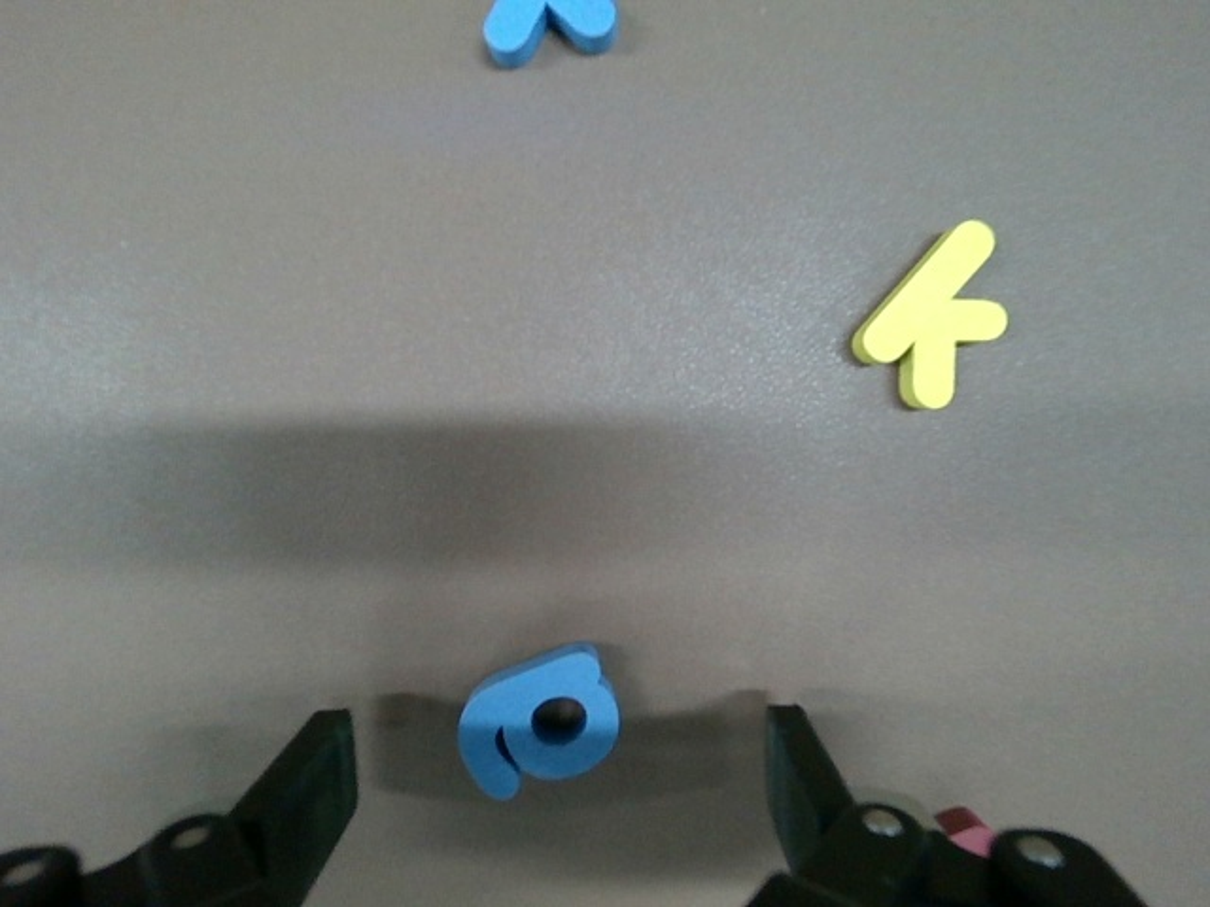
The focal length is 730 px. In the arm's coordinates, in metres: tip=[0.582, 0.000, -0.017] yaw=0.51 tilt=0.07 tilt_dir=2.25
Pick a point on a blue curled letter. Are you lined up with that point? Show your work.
Blue curled letter: pixel (501, 745)
Spot straight below the gripper: (561, 722)
Error right in the picture: about -0.011 m
Error up in the picture: about 0.003 m
Picture right, in the arm's axes = (cos(yaw), sin(yaw)) = (cos(0.51), sin(0.51)) = (0.873, 0.488)
Picture up, in the arm's axes = (-sin(yaw), cos(yaw)) = (-0.488, 0.873)
Move = error right * picture right + error up * picture up = -0.011 * (0.873, 0.488) + 0.003 * (-0.488, 0.873) = (-0.011, -0.003) m
Target = tip + move = (0.582, 0.000) + (-0.011, -0.003) = (0.571, -0.003) m
Length of the move = sqrt((-0.011)^2 + (-0.003)^2) = 0.011 m
Lined up (within 0.02 m)? 0.011 < 0.02, so yes
